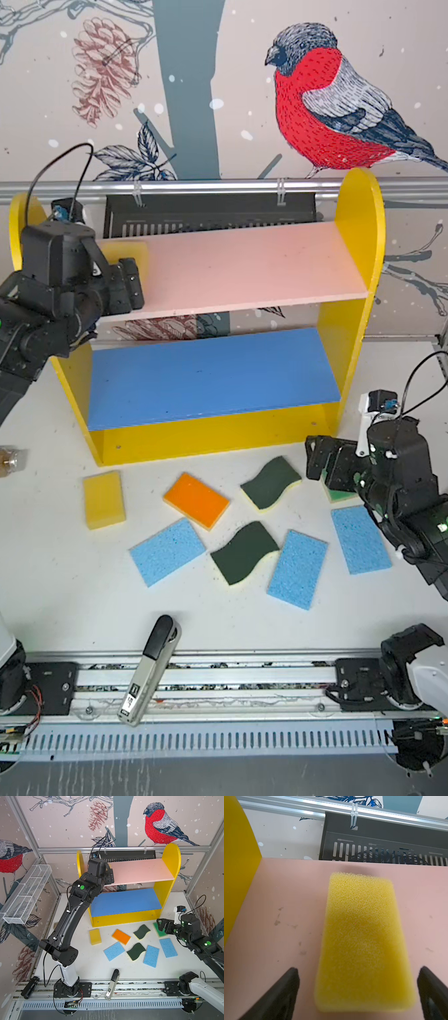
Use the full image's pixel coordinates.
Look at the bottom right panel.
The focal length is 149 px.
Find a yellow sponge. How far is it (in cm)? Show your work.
Pixel: (361, 938)
Edges: (322, 942), (405, 942)
Span in pixels = 405 - 322 = 83 px
Physical span ≈ 6.7 cm
Depth = focal length × physical span / span in pixels = 149 × 6.7 / 83 = 12.0 cm
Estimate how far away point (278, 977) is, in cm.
11.7
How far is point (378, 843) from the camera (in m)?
0.36
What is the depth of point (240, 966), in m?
0.12
